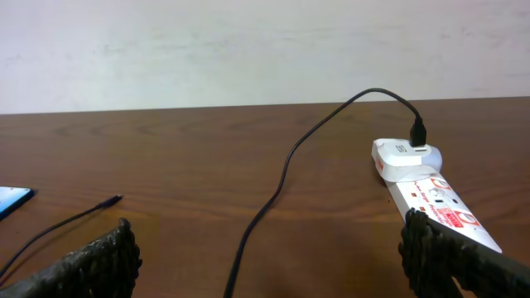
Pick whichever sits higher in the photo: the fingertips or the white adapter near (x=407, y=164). The white adapter near (x=407, y=164) is higher in the photo.
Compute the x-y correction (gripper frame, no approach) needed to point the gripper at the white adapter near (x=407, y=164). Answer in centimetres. To center the white adapter near (x=407, y=164) on the tool axis, the gripper moves 16.7 cm right and 7.5 cm down.
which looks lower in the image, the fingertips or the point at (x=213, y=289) In the image, the point at (x=213, y=289) appears lower than the fingertips.
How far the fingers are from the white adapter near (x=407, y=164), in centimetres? Right now, the white adapter near (x=407, y=164) is 27.4 cm from the gripper tips.
